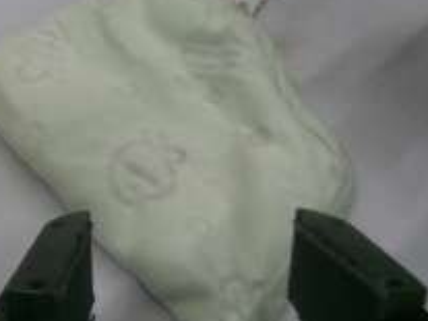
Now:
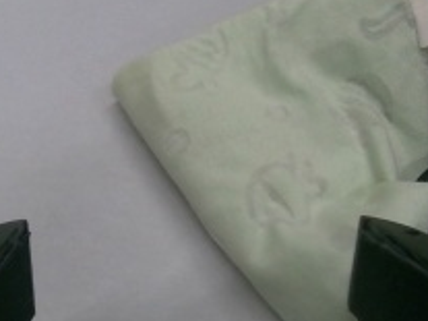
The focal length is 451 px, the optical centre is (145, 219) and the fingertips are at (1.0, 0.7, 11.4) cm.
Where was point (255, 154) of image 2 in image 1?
[111, 134]
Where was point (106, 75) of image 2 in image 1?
out of view
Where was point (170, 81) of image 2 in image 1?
[15, 74]
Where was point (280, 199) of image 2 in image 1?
[142, 173]
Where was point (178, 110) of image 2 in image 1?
[29, 102]
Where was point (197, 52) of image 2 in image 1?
[38, 43]
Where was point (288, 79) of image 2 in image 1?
[131, 54]
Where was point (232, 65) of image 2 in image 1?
[75, 50]
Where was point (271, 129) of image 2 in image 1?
[123, 107]
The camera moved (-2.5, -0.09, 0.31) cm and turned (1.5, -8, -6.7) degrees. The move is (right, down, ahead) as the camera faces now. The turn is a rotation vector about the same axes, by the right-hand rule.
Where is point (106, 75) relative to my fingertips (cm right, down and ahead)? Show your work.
In image 1: out of view, so can't triangulate
Depth by eye: about 18.2 cm
Right of the camera = (x - centre x) * depth / focal length = (106 - 145) * 18.2 / 451 = -1.6 cm
Down from the camera = (y - centre y) * depth / focal length = (75 - 219) * 18.2 / 451 = -5.8 cm
Offset = (right, down, depth) - fingertips = (-1.6, -5.8, 18.2) - (1.0, 0.7, 11.4) = (-2.6, -6.5, 6.8) cm
Would the fingertips close on that exact spot? no
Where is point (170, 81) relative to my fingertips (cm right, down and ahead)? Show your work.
In image 1: (15, 74)
Lens distortion: small
Without the rotation = (15, 74) rotated by (-1.5, 8, 6.7) degrees = (98, 81)
Parallax in x = 98 - 170 = -72 px
Pixels from centre = 98 - 145 = -47 px
Depth = (focal length * move right - pixels from centre * move ahead) / parallax = (451 * (-2.5) - (-47) * 0.31) / (-72) = (-1127.5 - (-14.57)) / (-72) = -1112.93 / (-72) = 15.5 cm
Right of the camera = (x - centre x) * depth / focal length = (170 - 145) * 15.5 / 451 = 0.9 cm
Down from the camera = (y - centre y) * depth / focal length = (81 - 219) * 15.5 / 451 = -4.7 cm
Offset = (right, down, depth) - fingertips = (0.9, -4.7, 15.5) - (1.0, 0.7, 11.4) = (-0.1, -5.4, 4.1) cm
Would the fingertips close on that exact spot? no
